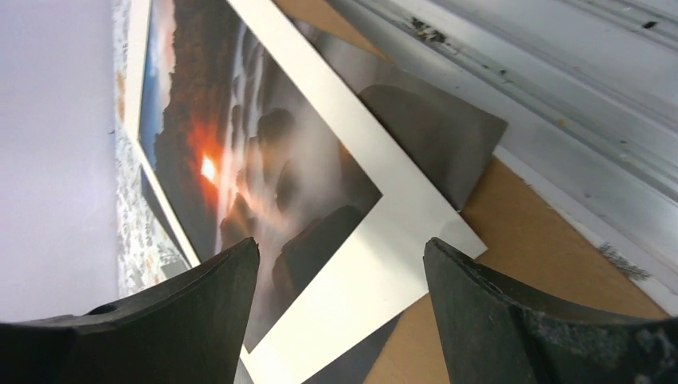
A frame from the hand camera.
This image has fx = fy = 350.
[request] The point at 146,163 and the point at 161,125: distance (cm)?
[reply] About 8.9 centimetres.
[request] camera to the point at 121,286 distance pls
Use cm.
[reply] 73.0 centimetres from the camera.
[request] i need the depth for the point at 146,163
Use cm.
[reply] Depth: 43.4 centimetres.
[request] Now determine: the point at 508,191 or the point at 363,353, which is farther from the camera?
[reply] The point at 363,353.
